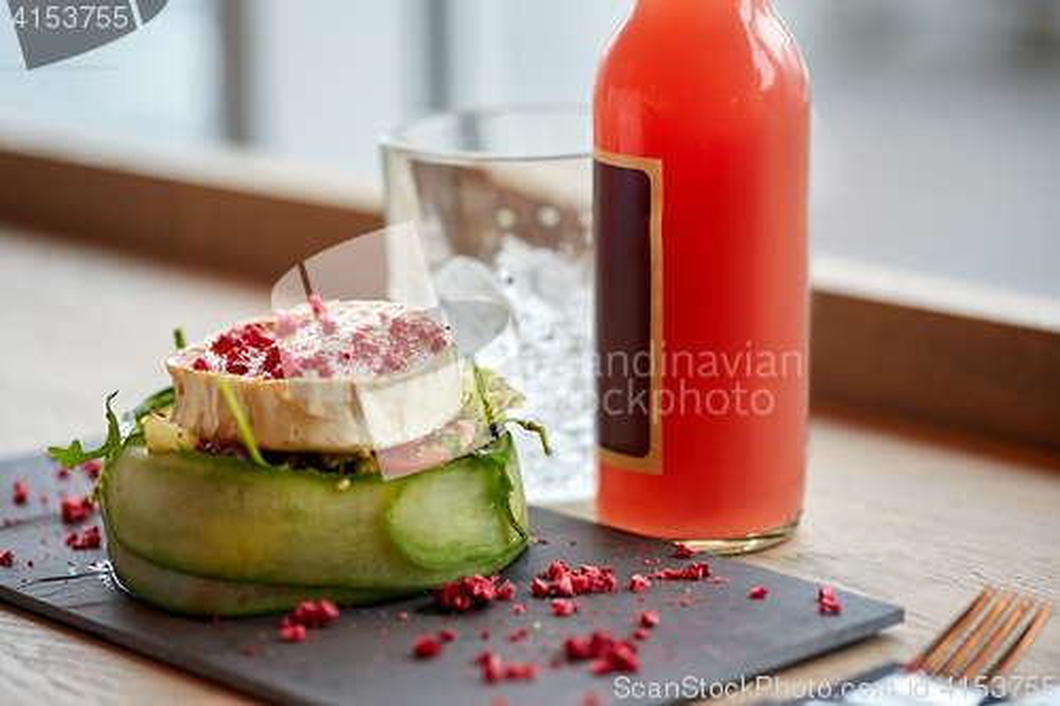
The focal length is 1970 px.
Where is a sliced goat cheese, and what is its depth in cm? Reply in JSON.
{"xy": [323, 378], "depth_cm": 46.7}
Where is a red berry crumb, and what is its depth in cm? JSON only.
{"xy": [603, 654], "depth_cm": 43.8}
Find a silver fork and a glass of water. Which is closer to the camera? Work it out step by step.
Silver fork: at (974, 634), depth ~ 46.3 cm
Glass of water: at (507, 259), depth ~ 59.6 cm
Comparison: 46.3 < 59.6
Answer: silver fork
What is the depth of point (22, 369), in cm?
72.8
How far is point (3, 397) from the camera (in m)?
0.691
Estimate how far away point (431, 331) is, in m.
0.497
